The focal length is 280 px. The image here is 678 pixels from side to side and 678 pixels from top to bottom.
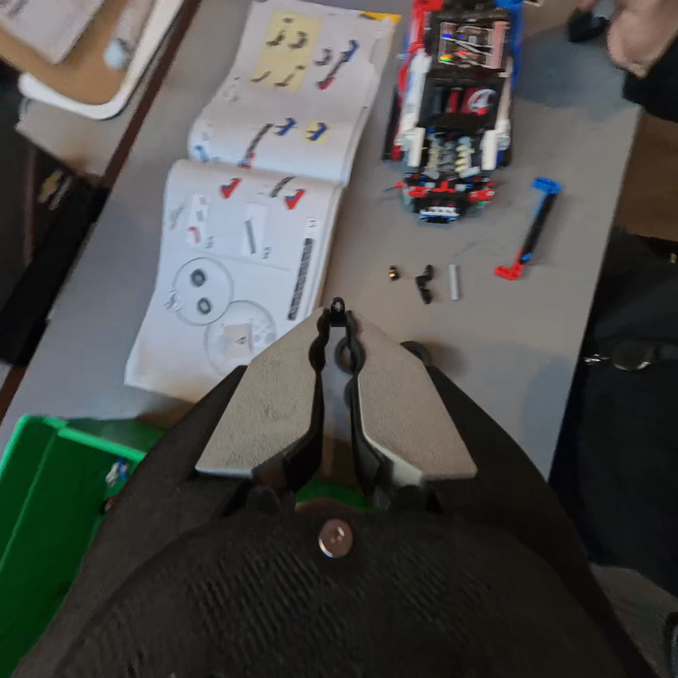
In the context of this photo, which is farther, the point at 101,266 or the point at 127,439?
the point at 101,266

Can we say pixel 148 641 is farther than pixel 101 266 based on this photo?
No

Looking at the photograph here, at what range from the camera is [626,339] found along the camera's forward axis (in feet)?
0.93

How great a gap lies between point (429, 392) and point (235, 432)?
2.18 inches

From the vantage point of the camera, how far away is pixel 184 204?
31.3cm

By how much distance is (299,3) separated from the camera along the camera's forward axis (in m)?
0.38

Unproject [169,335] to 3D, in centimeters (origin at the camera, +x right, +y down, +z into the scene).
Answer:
(-19.1, -0.4, 32.1)

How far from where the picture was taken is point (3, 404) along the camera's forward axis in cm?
33.3

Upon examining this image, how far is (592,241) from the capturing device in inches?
12.00

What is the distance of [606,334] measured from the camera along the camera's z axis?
29.5 centimetres

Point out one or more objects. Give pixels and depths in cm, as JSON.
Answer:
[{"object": "open instruction booklet", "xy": [235, 256], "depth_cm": 31.1}, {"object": "grey axle", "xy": [454, 281], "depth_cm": 30.7}, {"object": "grey worktop", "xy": [477, 348], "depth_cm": 29.9}, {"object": "half-built car", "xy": [455, 121], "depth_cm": 28.2}, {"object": "green bin", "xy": [55, 495], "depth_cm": 25.4}, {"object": "black connector", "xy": [424, 282], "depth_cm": 30.7}]

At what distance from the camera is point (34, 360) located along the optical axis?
1.109 ft

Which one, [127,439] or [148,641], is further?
[127,439]

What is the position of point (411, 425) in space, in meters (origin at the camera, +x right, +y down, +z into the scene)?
(0.019, 0.023, 0.075)

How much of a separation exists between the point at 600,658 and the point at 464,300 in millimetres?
299

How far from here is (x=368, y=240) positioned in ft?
1.07

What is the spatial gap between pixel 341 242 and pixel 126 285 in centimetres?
26.4

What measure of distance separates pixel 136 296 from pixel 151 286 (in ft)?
0.07
